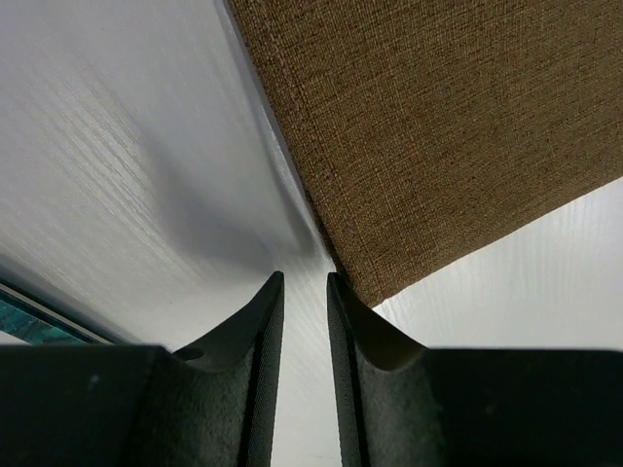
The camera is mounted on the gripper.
To get my fingers lined up with the cloth at <442, 122>, which way and how far do I move sideways?
=> Right: 4.7 centimeters.
How far forward along the tool axis does the cloth at <442, 122> sit relative to the gripper's fingertips?
=> 2.8 centimeters.
